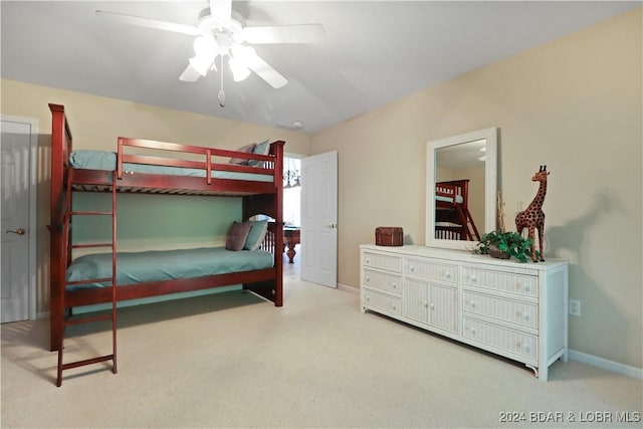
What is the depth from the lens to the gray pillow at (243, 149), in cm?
366.9
